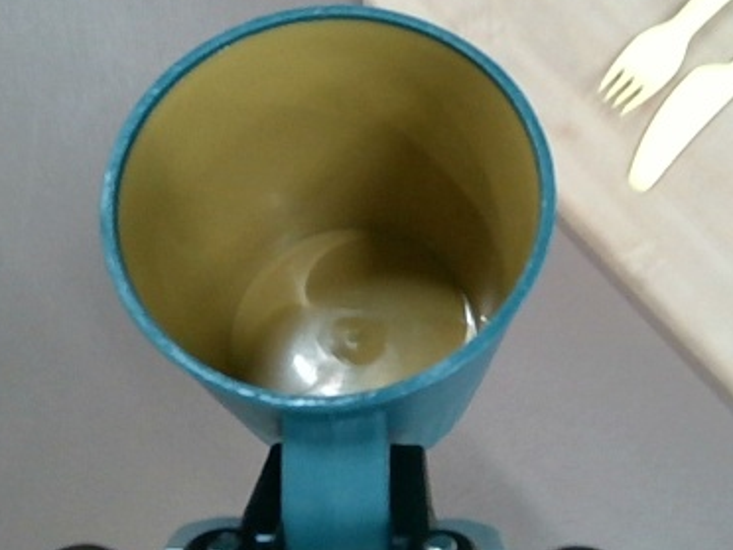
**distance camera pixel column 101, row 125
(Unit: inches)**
14.6 inches

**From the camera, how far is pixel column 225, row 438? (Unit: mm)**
339 millimetres

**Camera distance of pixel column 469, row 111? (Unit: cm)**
15.4 centimetres

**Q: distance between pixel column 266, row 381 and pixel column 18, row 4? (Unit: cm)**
28.6 centimetres

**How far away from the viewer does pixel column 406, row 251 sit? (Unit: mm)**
215 millimetres

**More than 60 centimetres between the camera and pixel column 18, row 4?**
no

